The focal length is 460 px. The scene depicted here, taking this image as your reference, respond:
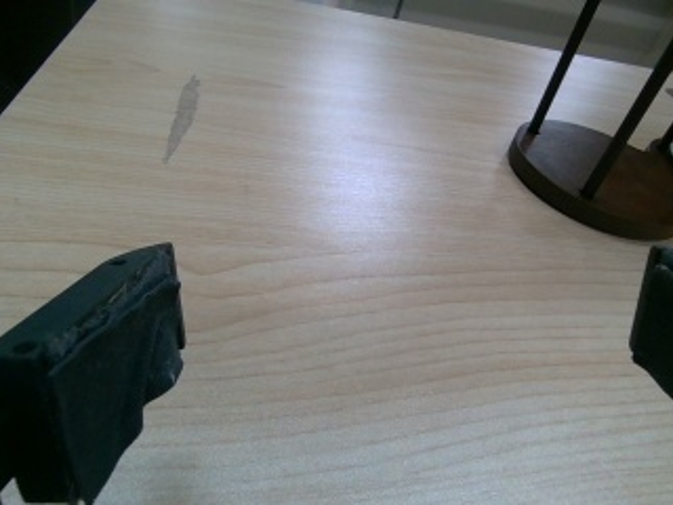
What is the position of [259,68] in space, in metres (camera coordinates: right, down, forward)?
(-0.049, -0.119, 0.298)

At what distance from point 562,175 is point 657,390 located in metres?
0.12

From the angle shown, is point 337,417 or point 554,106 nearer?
point 337,417

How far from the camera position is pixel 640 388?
0.512 feet

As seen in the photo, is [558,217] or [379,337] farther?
[558,217]

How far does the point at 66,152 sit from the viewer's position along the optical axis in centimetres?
19.8

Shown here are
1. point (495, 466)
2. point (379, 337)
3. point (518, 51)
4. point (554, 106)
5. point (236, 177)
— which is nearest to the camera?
point (495, 466)

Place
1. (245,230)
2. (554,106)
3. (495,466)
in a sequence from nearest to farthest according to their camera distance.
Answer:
(495,466), (245,230), (554,106)

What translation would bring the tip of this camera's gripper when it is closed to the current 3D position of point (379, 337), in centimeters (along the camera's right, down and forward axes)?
(-0.1, 2.1, 4.1)

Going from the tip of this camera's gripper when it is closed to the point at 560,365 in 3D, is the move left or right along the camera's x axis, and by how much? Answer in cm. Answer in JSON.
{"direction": "right", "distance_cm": 6.4}

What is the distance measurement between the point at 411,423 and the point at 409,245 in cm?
8.1

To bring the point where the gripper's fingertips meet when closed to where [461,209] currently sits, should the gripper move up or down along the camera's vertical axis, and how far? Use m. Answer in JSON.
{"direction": "up", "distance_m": 0.029}

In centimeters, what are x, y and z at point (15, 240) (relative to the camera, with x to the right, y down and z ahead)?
(-10.7, -0.4, 15.7)

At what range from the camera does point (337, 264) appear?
0.580 feet

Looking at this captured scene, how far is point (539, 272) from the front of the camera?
7.67 inches

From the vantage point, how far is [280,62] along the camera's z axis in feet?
1.03

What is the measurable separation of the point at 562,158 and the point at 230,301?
20.8cm

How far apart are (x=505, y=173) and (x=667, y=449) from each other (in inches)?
6.26

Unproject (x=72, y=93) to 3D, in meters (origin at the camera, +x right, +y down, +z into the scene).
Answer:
(-0.131, -0.079, 0.233)

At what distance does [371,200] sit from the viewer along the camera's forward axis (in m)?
0.21

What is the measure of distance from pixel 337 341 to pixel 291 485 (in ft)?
0.15

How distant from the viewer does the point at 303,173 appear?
0.22 meters

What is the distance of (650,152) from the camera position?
0.29 m

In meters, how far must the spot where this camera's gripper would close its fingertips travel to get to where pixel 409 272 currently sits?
0.07

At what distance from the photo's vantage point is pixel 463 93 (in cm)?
33.6

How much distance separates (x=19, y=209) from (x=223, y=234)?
0.234 feet

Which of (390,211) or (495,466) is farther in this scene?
(390,211)
